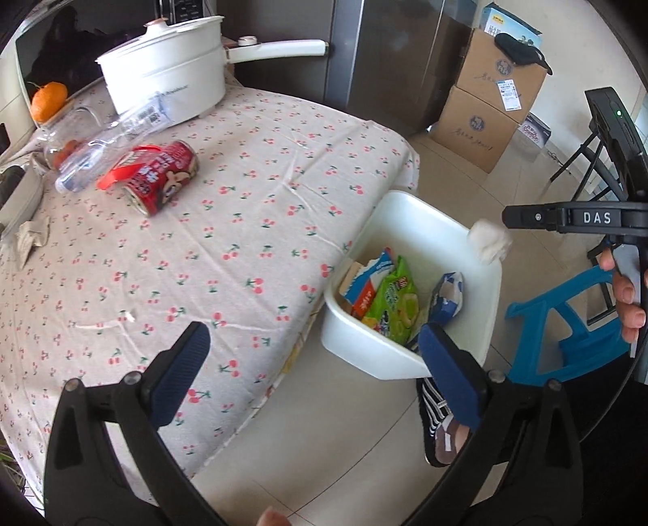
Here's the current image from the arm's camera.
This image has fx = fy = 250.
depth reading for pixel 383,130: 349 millimeters
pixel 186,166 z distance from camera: 240 millimeters
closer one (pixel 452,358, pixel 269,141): Pixel 452,358
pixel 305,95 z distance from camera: 543 millimeters
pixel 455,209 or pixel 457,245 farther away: Pixel 455,209
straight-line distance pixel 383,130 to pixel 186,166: 292 millimeters
